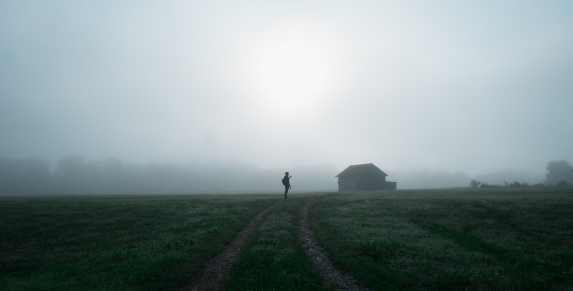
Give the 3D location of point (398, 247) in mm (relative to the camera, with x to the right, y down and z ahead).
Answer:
(6330, 5747, 17344)

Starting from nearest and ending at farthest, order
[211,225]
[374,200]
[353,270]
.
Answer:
[353,270], [211,225], [374,200]

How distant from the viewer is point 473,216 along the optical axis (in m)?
27.2

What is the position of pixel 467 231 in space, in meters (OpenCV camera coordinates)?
(13.44, 6.41, 22.81)

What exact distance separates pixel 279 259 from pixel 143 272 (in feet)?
20.4

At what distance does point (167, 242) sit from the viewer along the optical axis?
1962 centimetres

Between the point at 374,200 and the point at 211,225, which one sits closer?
the point at 211,225

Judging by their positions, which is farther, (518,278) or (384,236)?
(384,236)

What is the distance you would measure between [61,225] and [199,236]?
16508 mm

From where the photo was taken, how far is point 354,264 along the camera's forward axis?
14734 millimetres

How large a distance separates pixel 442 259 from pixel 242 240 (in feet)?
38.1

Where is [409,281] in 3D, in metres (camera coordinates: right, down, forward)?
(5.09, 5.60, 12.64)

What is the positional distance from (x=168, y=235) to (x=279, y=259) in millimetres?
10997

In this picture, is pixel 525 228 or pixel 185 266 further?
pixel 525 228

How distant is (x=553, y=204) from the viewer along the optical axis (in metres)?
29.2

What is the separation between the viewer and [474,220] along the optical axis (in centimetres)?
2602

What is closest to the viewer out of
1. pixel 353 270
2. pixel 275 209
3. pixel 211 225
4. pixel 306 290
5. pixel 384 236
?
pixel 306 290

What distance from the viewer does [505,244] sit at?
755 inches

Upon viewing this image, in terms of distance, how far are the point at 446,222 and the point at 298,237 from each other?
43.3 feet

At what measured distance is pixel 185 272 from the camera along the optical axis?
14102mm

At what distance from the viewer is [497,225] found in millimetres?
24375

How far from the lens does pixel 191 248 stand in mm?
17578

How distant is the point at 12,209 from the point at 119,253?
1073 inches
